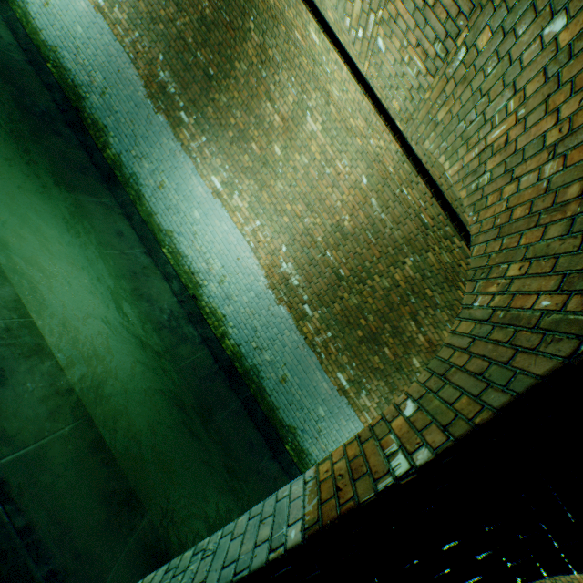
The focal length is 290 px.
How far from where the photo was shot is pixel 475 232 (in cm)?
211

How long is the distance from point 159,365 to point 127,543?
2518mm

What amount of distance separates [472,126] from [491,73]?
0.35 meters

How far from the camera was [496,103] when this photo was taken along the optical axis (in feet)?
6.60

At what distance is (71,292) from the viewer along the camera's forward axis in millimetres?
4211

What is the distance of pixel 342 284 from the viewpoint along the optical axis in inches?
234

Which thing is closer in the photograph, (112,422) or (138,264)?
(112,422)

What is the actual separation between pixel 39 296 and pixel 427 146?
16.1 ft

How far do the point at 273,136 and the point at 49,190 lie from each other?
412 cm

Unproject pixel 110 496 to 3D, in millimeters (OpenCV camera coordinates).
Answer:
(-1781, 2023, 2871)

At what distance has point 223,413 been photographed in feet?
18.5

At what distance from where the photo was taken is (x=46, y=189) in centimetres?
503

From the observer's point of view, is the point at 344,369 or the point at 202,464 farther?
the point at 344,369

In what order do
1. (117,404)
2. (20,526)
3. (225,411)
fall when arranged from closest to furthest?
(20,526) < (117,404) < (225,411)

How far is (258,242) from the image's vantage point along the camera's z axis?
6262 mm

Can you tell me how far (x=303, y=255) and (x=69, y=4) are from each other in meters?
7.81

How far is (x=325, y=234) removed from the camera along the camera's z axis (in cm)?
585

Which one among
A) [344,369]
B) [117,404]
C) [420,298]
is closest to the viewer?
[117,404]

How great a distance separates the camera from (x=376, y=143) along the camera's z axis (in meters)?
3.94

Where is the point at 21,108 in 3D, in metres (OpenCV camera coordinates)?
(-5.18, -3.50, 5.59)

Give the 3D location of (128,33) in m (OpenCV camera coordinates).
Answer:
(-3.61, -5.73, 6.47)

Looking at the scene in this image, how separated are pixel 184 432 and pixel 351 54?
577cm

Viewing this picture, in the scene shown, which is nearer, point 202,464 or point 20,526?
point 20,526
